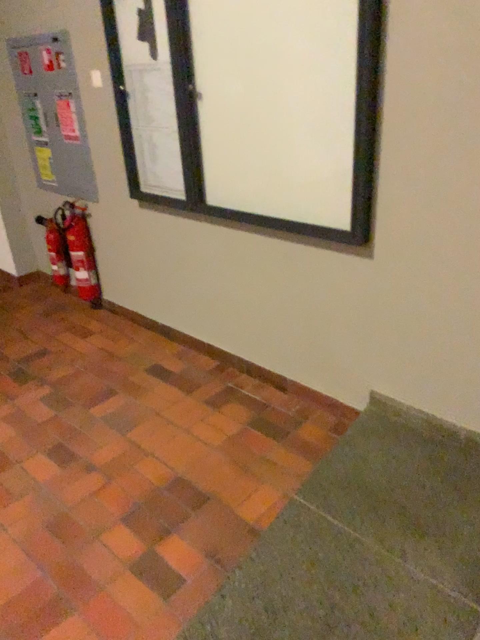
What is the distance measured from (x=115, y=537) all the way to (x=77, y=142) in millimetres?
2382

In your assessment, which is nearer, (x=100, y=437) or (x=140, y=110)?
(x=100, y=437)

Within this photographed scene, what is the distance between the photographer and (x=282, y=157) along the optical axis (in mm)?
2176

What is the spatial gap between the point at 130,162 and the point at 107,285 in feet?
3.31

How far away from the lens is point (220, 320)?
113 inches

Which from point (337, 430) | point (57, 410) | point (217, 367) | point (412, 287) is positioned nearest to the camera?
point (412, 287)

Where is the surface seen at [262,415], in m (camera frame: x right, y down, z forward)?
(0.11, 0.49, 2.53)

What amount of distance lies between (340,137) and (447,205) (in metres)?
0.48

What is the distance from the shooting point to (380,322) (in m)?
2.13

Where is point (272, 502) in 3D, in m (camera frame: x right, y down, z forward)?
(0.13, 0.73, 2.02)

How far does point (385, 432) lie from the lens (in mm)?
2127

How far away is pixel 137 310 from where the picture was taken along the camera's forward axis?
345 cm

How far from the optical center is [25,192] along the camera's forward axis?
3.99 metres

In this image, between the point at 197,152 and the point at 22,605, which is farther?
the point at 197,152

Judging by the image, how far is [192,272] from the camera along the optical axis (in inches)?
114

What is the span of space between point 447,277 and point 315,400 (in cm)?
96

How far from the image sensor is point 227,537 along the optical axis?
6.19 ft

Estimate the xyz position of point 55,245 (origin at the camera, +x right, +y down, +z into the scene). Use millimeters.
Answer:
(-1312, -485, 3744)

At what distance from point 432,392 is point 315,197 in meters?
0.91

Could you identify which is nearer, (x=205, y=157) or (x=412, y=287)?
(x=412, y=287)

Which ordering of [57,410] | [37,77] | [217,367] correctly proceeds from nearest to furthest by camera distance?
1. [57,410]
2. [217,367]
3. [37,77]

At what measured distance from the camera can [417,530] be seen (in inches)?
66.2

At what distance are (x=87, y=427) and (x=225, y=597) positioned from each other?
4.11 ft
